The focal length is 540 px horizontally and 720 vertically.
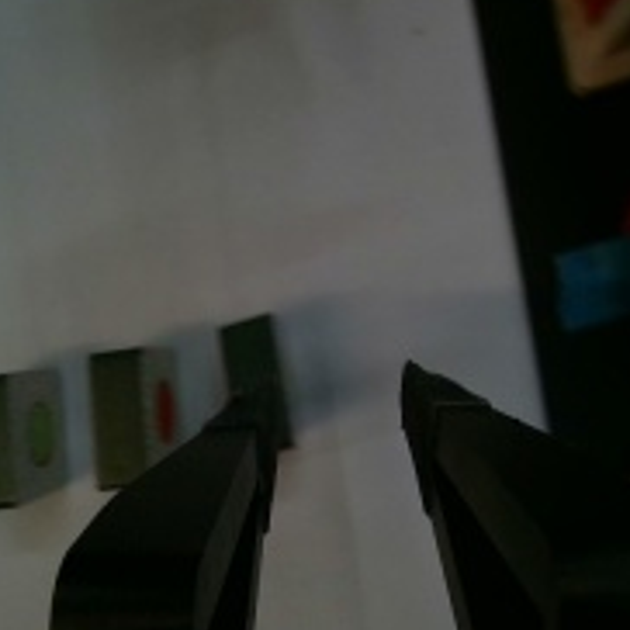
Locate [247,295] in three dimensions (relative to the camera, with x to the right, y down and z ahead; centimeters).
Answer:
(-2.8, -0.6, 22.5)

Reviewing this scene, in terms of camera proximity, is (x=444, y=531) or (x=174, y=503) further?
(x=444, y=531)

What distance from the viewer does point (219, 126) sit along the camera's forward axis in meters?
0.229

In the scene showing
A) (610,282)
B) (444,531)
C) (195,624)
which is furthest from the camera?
(610,282)

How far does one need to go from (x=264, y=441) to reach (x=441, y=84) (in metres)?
0.147

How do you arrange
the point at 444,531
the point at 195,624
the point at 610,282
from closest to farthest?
the point at 195,624 → the point at 444,531 → the point at 610,282

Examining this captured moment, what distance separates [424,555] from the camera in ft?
0.712

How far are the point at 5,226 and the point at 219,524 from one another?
199mm

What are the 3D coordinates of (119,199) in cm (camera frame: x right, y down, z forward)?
(-8.3, -3.7, 23.1)

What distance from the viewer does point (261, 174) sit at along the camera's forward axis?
22.7 centimetres

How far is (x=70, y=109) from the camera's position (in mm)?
234

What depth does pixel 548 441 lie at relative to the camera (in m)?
0.097

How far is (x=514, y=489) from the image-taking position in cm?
8.4

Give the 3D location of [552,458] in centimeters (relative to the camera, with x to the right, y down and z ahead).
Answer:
(4.0, 1.8, 9.0)

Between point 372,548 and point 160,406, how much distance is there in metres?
0.095

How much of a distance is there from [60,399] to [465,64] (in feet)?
0.655

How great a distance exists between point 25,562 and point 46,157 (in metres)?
0.131

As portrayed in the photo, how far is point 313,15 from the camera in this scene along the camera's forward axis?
0.748 ft

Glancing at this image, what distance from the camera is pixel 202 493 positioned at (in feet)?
0.292

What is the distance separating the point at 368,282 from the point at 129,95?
0.118 meters

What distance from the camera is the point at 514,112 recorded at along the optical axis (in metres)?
0.220

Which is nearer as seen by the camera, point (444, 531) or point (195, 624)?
point (195, 624)

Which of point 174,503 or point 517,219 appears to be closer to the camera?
point 174,503
